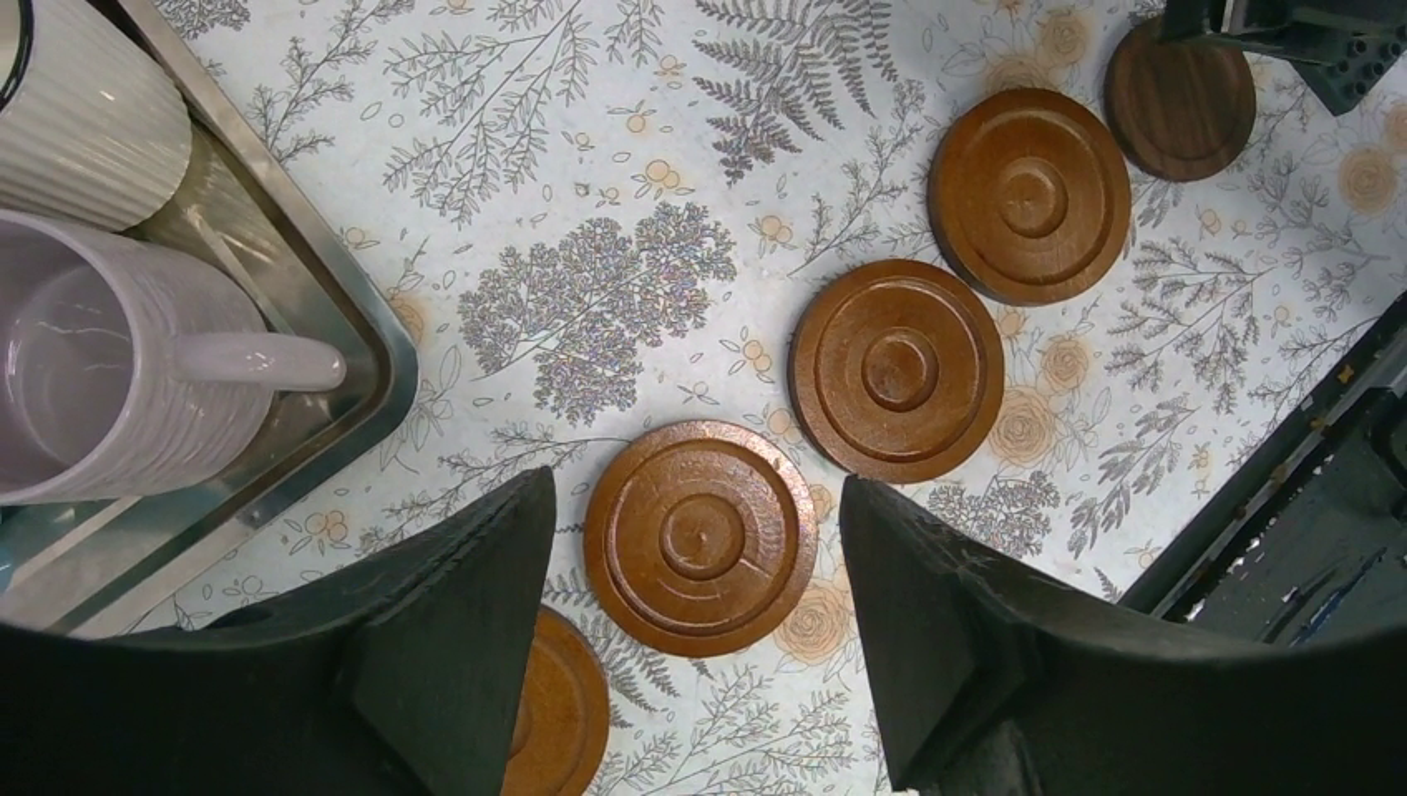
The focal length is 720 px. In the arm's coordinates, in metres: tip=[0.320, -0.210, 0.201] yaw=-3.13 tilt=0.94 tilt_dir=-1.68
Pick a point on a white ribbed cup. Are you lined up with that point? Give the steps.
White ribbed cup: pixel (95, 123)
Spot straight below the gripper: (635, 467)
Gap right in the picture ≈ -0.190 m
Gap up in the picture ≈ 0.118 m
Picture right, in the arm's axes = (cos(yaw), sin(yaw)) = (cos(-3.13), sin(-3.13)) = (-1.000, -0.012)
Picture up, in the arm's axes = (-sin(yaw), cos(yaw)) = (0.012, -1.000)
Move = gap right × picture right + gap up × picture up = -0.190 × (-1.000, -0.012) + 0.118 × (0.012, -1.000) = (0.191, -0.116) m
New position = tip + move = (0.320, -0.210) + (0.191, -0.116) = (0.511, -0.326) m
Length of the move = √(0.191² + (-0.116)²) = 0.223 m
Lined up (within 0.02 m)? 0.223 ≥ 0.02, so no
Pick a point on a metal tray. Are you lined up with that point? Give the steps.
Metal tray: pixel (105, 556)
Spot straight below the gripper: (635, 467)
Gap right in the picture ≈ -0.221 m
Gap up in the picture ≈ -0.038 m
Picture right, in the arm's axes = (cos(yaw), sin(yaw)) = (cos(-3.13), sin(-3.13)) = (-1.000, -0.012)
Picture up, in the arm's axes = (-sin(yaw), cos(yaw)) = (0.012, -1.000)
Move = gap right × picture right + gap up × picture up = -0.221 × (-1.000, -0.012) + (-0.038) × (0.012, -1.000) = (0.221, 0.041) m
New position = tip + move = (0.320, -0.210) + (0.221, 0.041) = (0.541, -0.169) m
Length of the move = √(0.221² + 0.041²) = 0.225 m
Lined up (within 0.02 m)? 0.225 ≥ 0.02, so no
